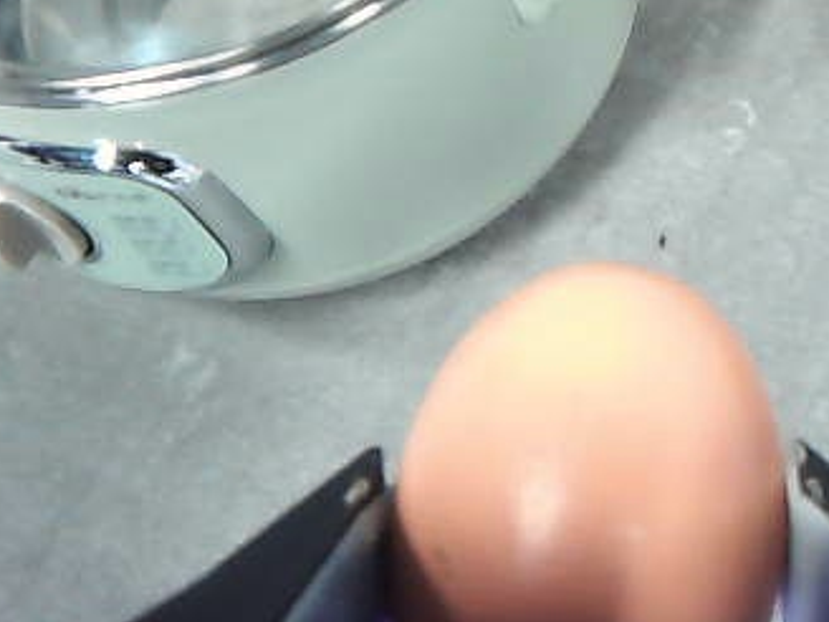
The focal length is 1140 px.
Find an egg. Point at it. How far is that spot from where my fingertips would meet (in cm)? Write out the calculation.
Where the fingertips would meet: at (585, 476), depth ~ 13.4 cm
Egg: at (592, 501), depth ~ 10.4 cm
Forward = object depth - fingertip depth = 10.4 - 13.4 = -3.0 cm
Right of the fingertips ~ 0.1 cm
Down from the fingertips ~ -0.3 cm
Distance = sqrt(forward**2 + right**2 + down**2) = sqrt((-3.0)**2 + 0.1**2 + (-0.3)**2) = 3.0 cm
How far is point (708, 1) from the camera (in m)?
0.428
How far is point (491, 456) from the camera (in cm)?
10.9
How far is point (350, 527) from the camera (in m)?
0.108
